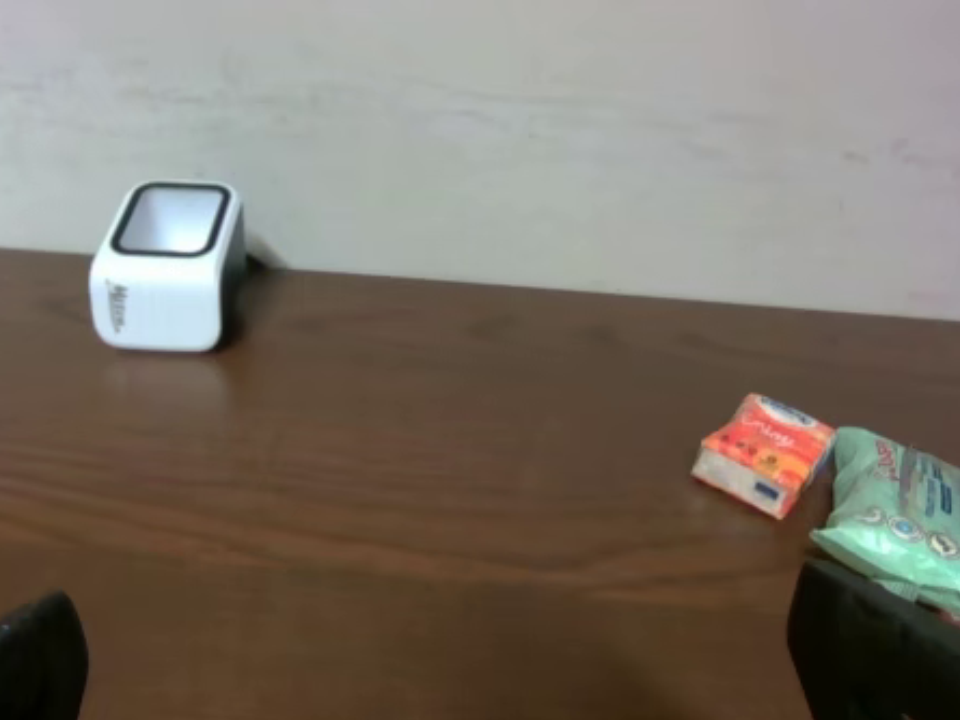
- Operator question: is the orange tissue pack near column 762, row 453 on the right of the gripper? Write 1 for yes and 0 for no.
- 1
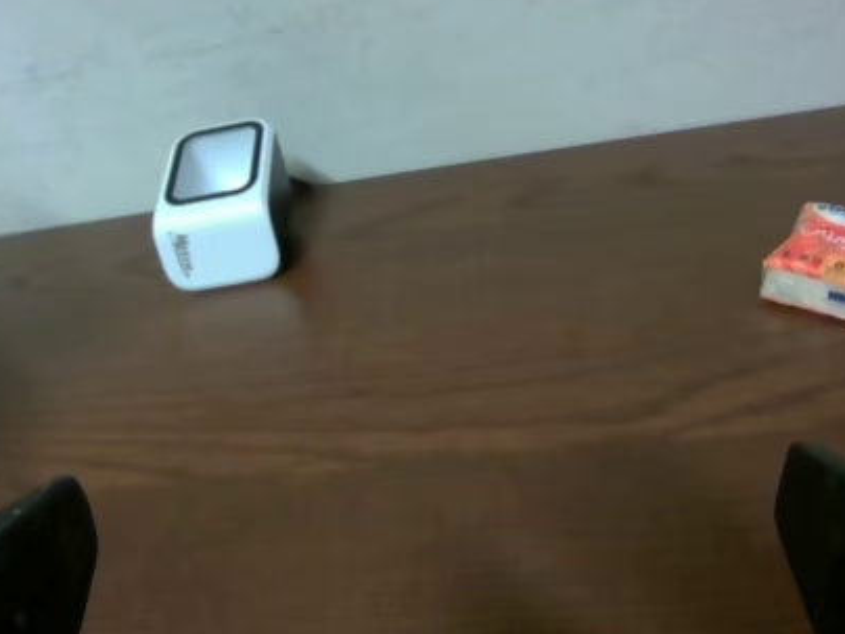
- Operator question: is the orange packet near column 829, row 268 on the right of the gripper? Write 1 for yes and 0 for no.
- 1
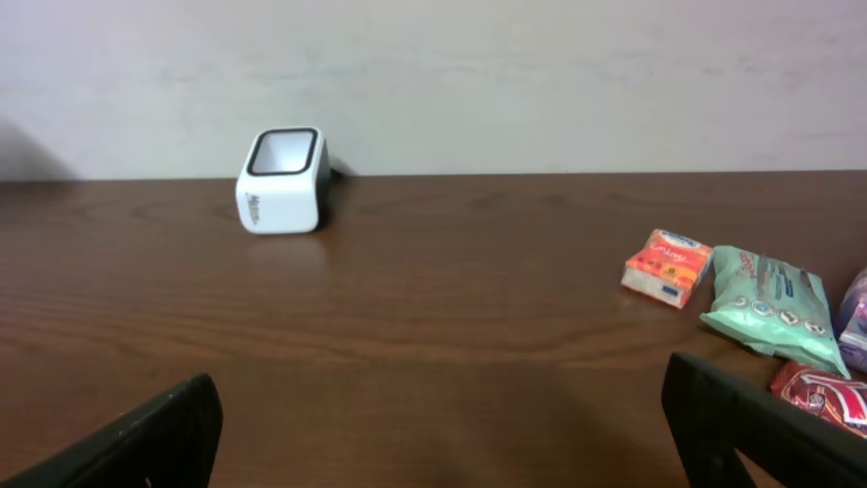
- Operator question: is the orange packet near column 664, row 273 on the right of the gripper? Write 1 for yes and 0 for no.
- 1
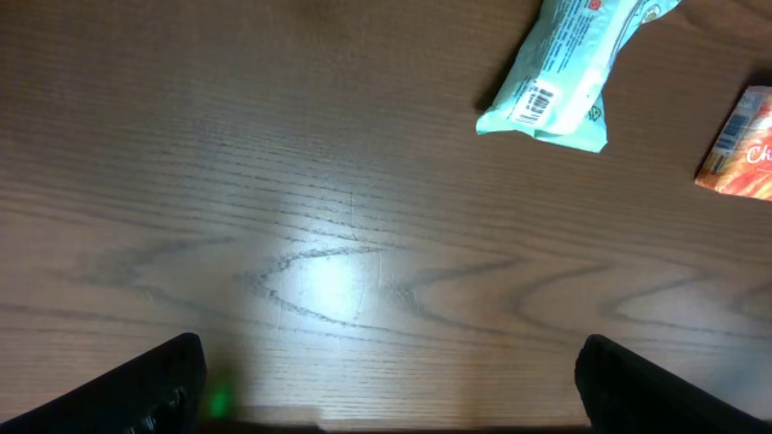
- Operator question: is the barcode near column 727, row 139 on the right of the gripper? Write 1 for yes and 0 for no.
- 1
